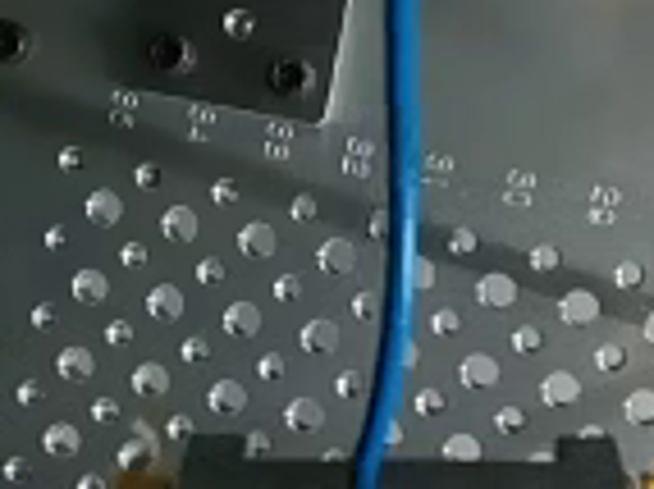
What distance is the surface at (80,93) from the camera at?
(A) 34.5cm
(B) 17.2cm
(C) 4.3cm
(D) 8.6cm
A
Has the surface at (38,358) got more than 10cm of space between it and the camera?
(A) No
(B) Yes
B
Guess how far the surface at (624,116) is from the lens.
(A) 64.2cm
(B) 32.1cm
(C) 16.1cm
B
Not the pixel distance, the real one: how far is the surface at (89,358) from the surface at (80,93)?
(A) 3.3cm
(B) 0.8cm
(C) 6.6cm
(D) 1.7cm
C
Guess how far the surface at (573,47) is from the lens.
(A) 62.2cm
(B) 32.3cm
B
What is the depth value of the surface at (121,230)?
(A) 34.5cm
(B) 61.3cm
A
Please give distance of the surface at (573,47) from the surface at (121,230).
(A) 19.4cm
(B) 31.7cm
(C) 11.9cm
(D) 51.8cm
C
